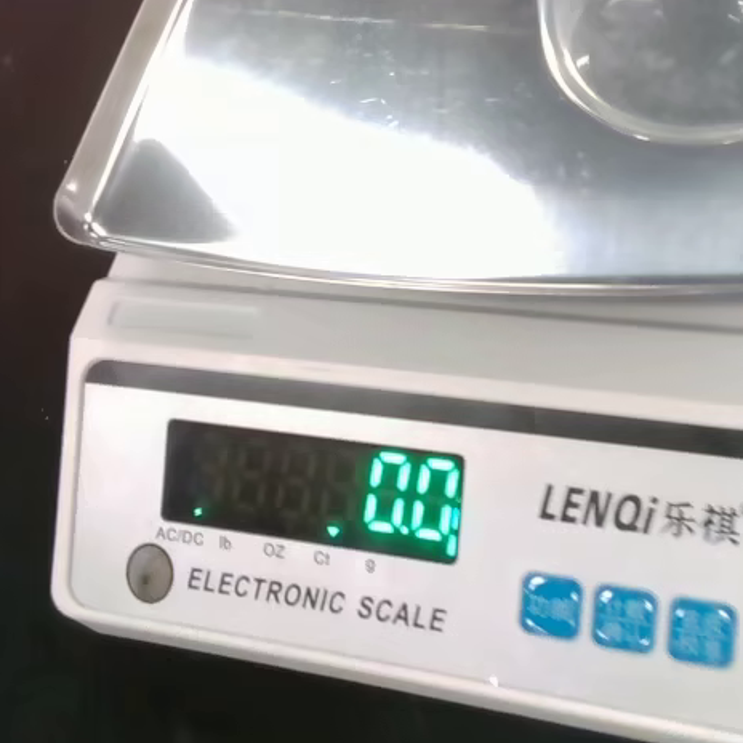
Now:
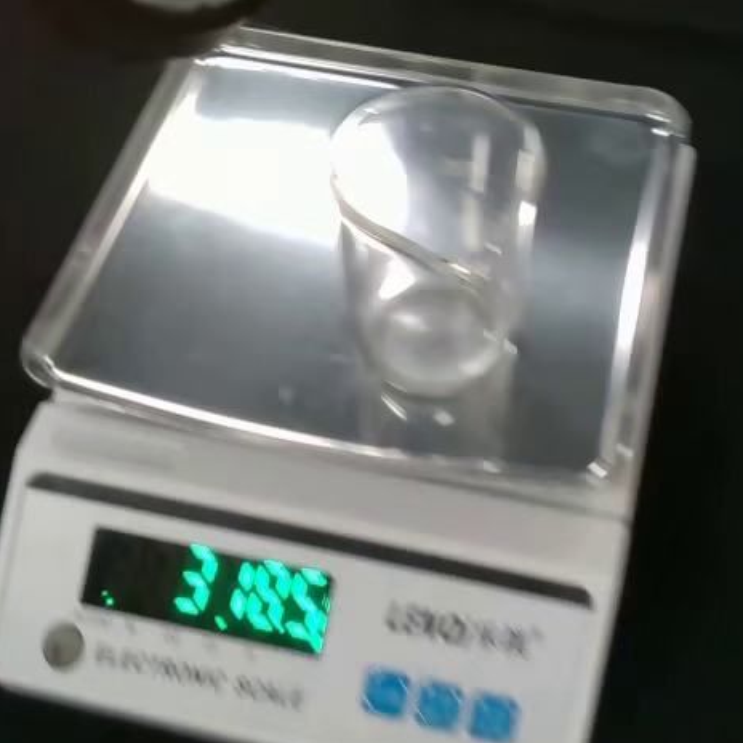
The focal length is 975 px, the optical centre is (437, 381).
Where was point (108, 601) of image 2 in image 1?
[196, 512]
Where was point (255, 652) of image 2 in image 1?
[377, 563]
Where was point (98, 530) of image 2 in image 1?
[175, 427]
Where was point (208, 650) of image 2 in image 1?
[320, 565]
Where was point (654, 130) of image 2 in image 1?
out of view
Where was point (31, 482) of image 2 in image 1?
[91, 375]
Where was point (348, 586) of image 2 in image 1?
[484, 469]
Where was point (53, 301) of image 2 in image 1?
[92, 151]
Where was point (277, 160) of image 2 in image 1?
out of view
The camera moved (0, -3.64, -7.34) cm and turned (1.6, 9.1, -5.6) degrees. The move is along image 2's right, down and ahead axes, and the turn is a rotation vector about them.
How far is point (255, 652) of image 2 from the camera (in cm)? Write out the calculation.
Same point in image 1: (377, 563)
Lens distortion: small
Without the rotation = (377, 563) rotated by (-1.6, -9.1, 5.6) degrees = (199, 581)
Disparity in y = 581 - 652 = -71 px
Pixels from centre = 581 - 381 = 200 px
Depth = (focal length × move down - pixels from centre × move ahead) / disparity = (975 × (-3.64) - 200 × (-7.34)) / (-71) = (-3549 - (-1468)) / (-71) = -2081 / (-71) = 29.3 cm
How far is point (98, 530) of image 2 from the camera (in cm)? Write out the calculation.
Same point in image 1: (175, 427)
Lens distortion: small
Without the rotation = (175, 427) rotated by (-1.6, -9.1, 5.6) degrees = (-5, 423)
Disparity in y = 423 - 530 = -107 px
Pixels from centre = 423 - 381 = 42 px
Depth = (focal length × move down - pixels from centre × move ahead) / disparity = (975 × (-3.64) - 42 × (-7.34)) / (-107) = (-3549 - (-308.28)) / (-107) = -3240.72 / (-107) = 30.3 cm
